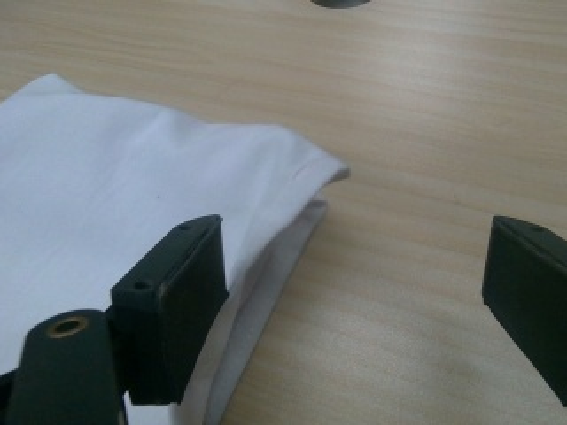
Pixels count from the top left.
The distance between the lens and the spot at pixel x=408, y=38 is 8.2 in.
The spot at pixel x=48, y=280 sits 5.4 in from the camera.
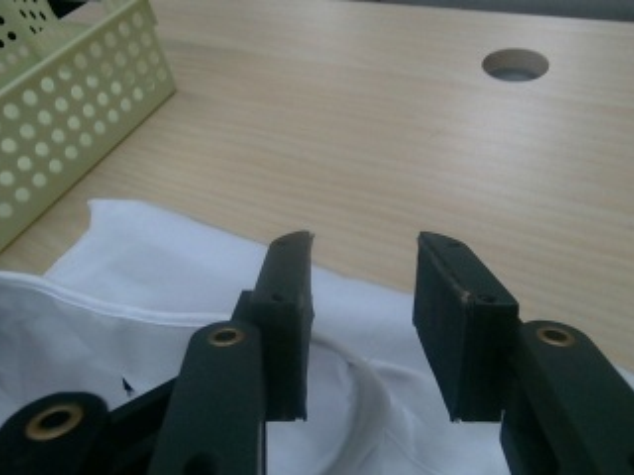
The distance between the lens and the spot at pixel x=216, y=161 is 12.6 in.
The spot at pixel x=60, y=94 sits 11.7 in from the camera.
